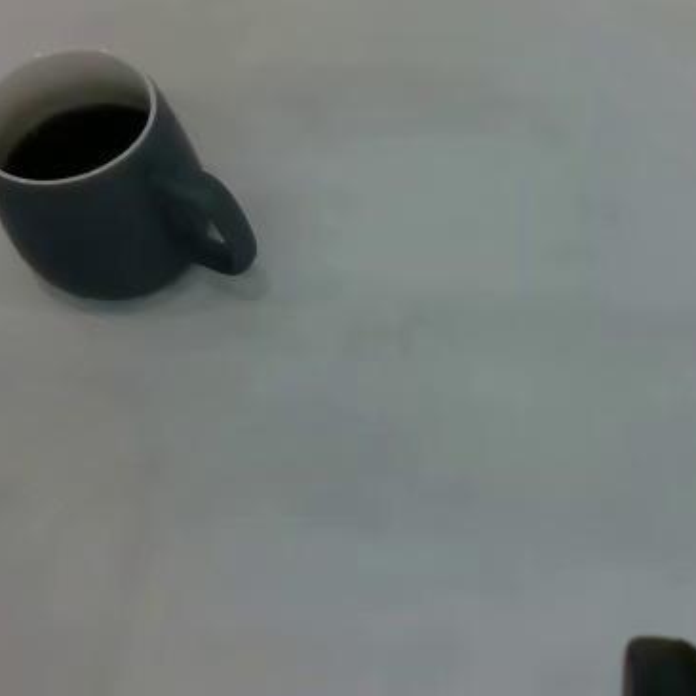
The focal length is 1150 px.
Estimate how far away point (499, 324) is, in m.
0.555
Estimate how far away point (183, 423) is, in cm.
53.0
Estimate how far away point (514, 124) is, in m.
0.616
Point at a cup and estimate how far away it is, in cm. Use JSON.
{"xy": [99, 219], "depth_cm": 51.2}
